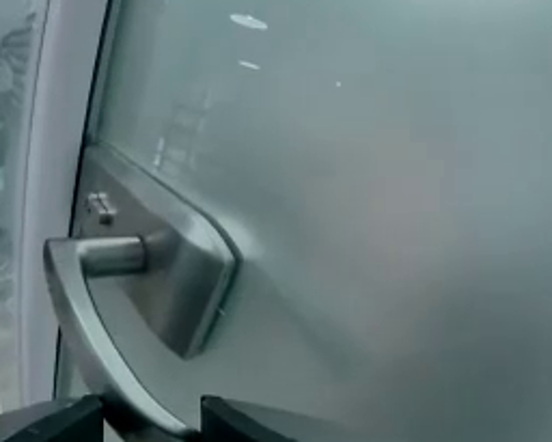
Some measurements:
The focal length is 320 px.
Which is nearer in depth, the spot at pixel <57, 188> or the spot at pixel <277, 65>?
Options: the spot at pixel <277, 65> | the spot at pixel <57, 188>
the spot at pixel <277, 65>
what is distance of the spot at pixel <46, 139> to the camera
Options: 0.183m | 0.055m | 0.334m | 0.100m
0.183m
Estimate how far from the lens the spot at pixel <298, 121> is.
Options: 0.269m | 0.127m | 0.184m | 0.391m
0.127m
